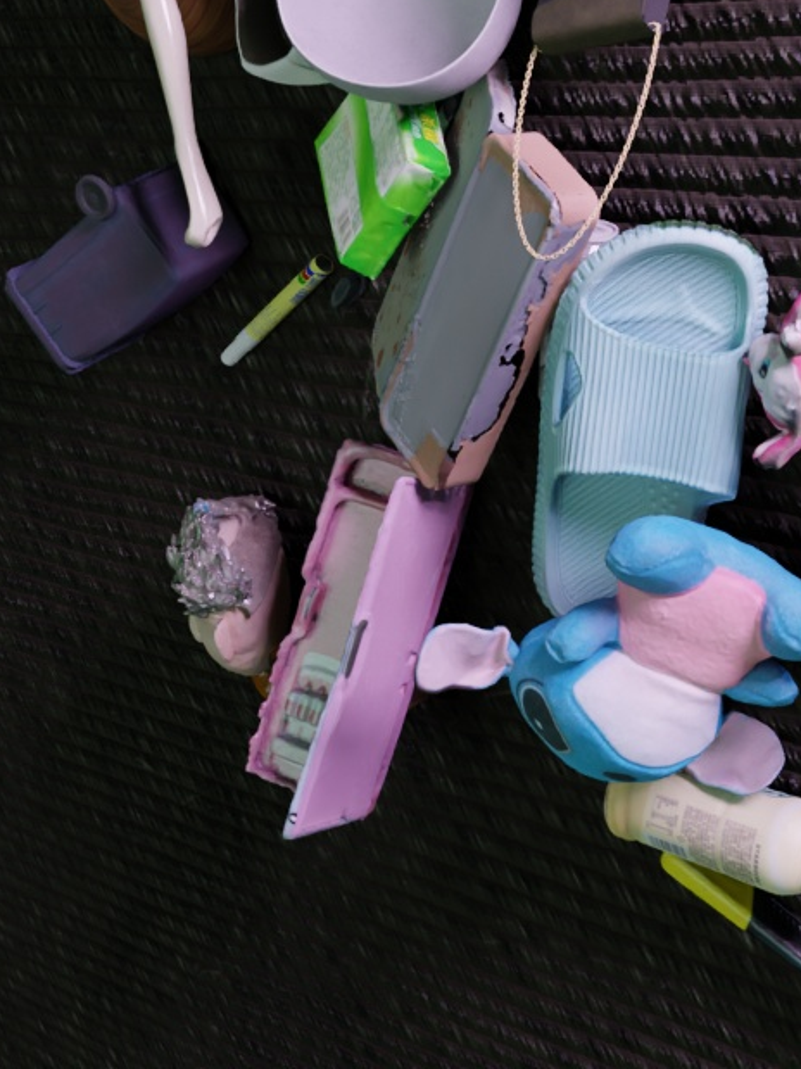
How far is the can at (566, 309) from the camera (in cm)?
89.5
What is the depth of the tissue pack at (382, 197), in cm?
92.5
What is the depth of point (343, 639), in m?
0.928
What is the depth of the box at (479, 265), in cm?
90.7
